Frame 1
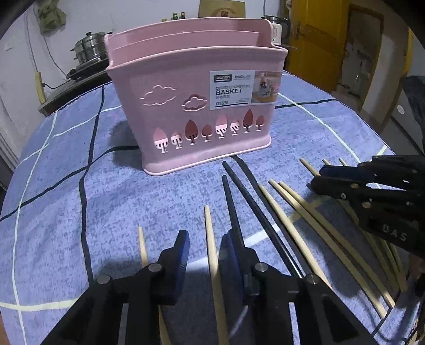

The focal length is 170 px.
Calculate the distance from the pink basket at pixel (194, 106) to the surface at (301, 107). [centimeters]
21.6
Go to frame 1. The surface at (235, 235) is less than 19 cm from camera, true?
yes
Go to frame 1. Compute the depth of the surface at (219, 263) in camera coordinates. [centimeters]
10.9
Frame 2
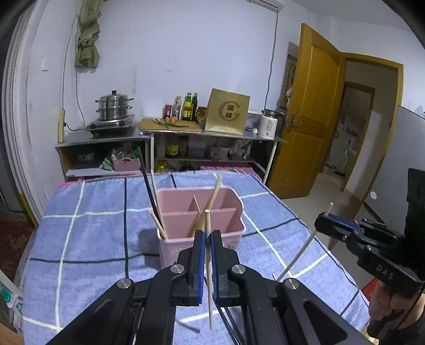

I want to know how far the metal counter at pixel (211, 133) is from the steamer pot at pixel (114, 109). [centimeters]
73.6
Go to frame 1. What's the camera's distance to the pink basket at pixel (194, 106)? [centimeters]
12.9
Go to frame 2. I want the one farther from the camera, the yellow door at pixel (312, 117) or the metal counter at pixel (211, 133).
yellow door
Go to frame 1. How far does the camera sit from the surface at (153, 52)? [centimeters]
11.8
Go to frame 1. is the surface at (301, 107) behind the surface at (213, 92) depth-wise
yes
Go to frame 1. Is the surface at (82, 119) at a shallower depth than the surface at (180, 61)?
no
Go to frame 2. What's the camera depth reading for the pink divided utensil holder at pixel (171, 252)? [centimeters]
24.9
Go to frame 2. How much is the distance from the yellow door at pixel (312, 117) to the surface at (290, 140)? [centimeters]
37.0
